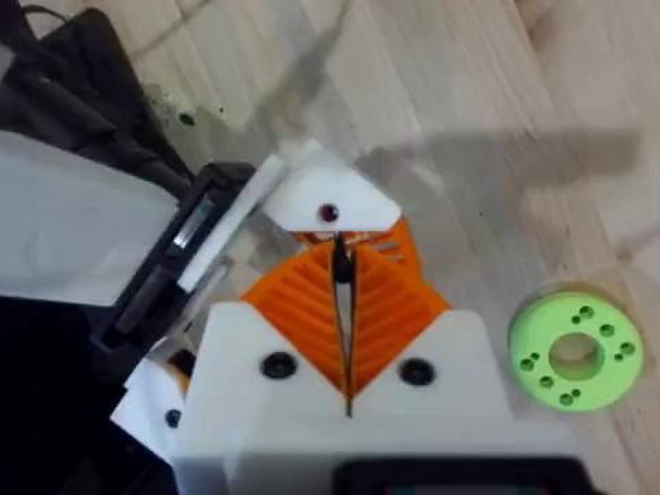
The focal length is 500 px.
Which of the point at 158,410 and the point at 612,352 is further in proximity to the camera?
the point at 612,352

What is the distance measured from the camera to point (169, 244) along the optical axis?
21.9 cm

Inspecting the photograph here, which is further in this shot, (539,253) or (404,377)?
(539,253)

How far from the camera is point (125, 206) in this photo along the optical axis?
201 millimetres

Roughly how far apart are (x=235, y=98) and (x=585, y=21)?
260 millimetres

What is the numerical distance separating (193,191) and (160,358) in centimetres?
9.0

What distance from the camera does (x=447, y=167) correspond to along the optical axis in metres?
0.377

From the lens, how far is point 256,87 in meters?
0.398

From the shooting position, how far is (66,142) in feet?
0.796

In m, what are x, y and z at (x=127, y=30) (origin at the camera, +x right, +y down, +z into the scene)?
(-0.167, -0.179, 0.413)

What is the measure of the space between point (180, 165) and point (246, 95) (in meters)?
0.081

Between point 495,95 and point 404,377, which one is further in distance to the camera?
point 495,95

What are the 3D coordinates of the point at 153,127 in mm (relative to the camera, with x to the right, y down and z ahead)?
(-147, -100, 418)

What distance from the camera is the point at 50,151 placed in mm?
179

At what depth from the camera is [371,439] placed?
108 mm

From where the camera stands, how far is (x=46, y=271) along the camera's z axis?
0.190 metres

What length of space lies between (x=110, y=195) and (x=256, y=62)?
0.238 meters

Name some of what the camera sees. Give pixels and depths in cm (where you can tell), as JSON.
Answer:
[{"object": "orange wedge", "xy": [332, 305]}, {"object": "white holder", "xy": [327, 204], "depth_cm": 22.1}]
